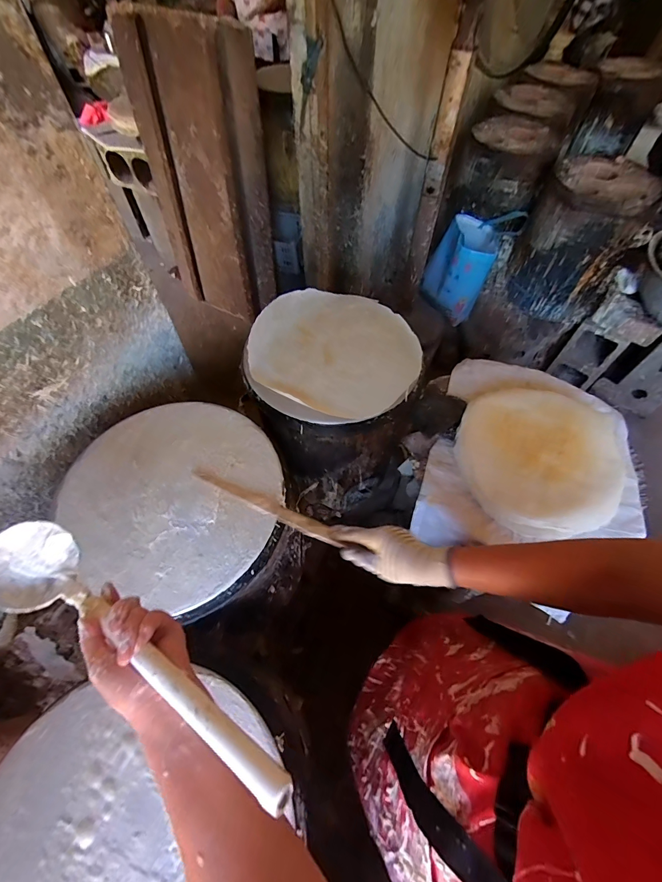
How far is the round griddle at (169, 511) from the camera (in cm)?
60.0
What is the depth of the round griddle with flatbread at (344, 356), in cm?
76.9
